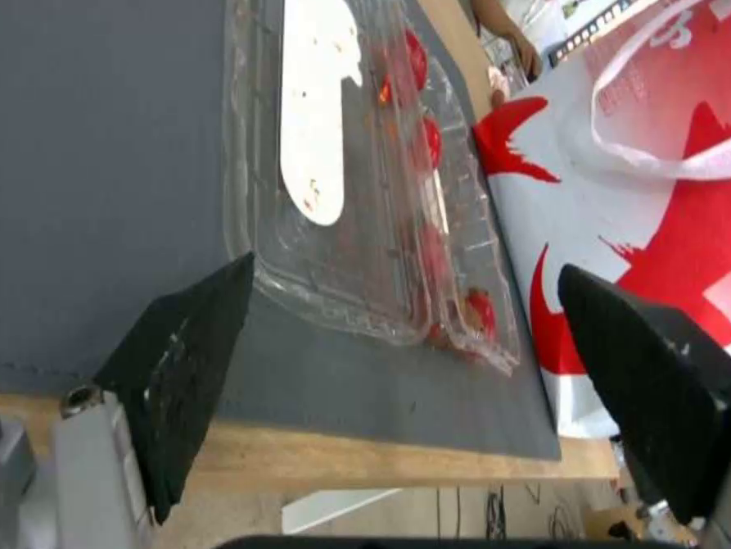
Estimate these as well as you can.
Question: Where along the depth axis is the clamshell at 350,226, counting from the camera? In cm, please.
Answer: 19.6 centimetres.

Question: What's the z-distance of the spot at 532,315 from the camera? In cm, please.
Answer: 40.2 centimetres.

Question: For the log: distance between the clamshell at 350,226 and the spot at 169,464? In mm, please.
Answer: 130 millimetres.

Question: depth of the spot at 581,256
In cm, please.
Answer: 36.2 centimetres.

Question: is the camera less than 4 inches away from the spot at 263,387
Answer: No.

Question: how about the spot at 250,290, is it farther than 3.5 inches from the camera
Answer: Yes.

